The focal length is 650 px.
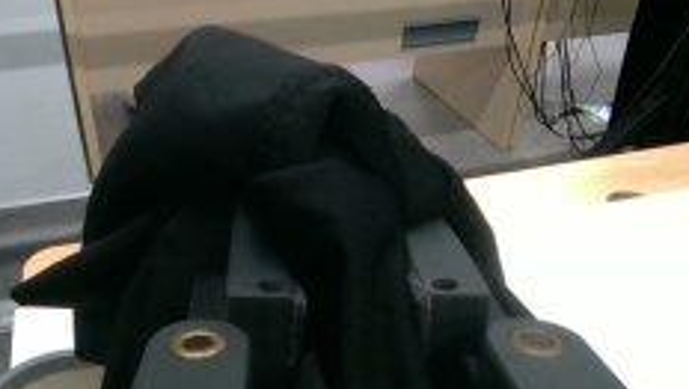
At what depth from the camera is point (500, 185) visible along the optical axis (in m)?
0.639

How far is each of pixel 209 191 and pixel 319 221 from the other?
1.28 inches

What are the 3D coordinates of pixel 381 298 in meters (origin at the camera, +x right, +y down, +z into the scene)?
(0.005, 0.014, 0.086)

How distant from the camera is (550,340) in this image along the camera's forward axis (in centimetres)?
7.6

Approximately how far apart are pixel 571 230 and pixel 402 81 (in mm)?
1806

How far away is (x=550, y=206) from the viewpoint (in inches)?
24.21

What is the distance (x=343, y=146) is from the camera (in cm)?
10.2

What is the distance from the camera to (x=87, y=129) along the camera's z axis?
139.8 centimetres

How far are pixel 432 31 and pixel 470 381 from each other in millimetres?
1633

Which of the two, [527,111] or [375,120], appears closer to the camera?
[375,120]

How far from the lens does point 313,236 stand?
89mm

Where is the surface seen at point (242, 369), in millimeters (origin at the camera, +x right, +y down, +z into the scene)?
(-11, 18, 66)

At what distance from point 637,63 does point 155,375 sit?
67.48 inches

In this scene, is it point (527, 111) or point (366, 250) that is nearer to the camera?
point (366, 250)

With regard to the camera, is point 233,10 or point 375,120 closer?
point 375,120

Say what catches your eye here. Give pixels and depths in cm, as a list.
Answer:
- black garment (289,161): 9.7 cm

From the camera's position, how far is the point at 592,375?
0.228 ft

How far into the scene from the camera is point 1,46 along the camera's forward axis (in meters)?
1.230
